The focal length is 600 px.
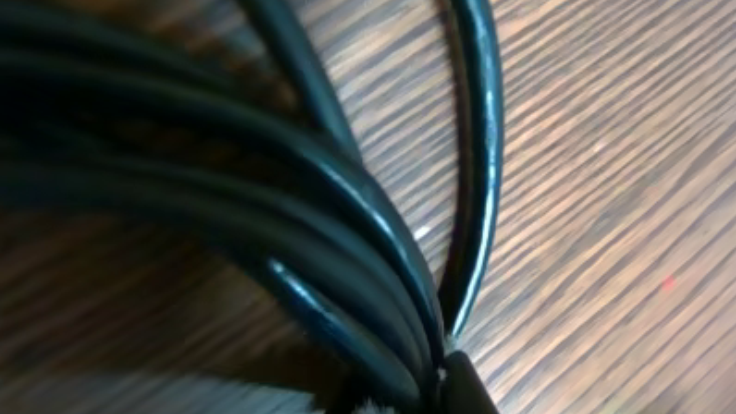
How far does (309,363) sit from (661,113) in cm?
7.5

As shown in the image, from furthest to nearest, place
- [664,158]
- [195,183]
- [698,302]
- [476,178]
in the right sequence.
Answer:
[698,302], [664,158], [476,178], [195,183]

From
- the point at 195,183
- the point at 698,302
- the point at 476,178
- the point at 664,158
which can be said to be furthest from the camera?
the point at 698,302

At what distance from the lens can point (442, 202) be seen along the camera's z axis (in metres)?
0.090

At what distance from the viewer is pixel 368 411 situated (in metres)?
0.073

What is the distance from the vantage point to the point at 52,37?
57 millimetres

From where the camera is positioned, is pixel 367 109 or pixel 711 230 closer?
pixel 367 109

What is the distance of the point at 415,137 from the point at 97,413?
0.053m

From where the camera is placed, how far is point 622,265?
11.9cm

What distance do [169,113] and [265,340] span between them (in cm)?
3.7

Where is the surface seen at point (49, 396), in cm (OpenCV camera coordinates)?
(-3.7, 2.2, 7.6)

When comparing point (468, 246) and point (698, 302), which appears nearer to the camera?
point (468, 246)

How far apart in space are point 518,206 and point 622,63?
29mm

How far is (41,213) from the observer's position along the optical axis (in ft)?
0.216

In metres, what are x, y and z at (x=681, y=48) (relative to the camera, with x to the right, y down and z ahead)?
(0.055, -0.028, 0.099)

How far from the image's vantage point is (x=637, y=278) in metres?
0.124

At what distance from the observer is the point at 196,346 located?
0.082 meters

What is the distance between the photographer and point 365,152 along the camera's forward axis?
0.262 ft

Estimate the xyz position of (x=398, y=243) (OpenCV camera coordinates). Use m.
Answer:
(0.004, 0.005, 0.081)

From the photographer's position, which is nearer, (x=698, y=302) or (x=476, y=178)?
(x=476, y=178)

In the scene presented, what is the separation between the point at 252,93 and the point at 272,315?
32mm

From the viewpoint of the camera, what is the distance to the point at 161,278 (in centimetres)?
7.5
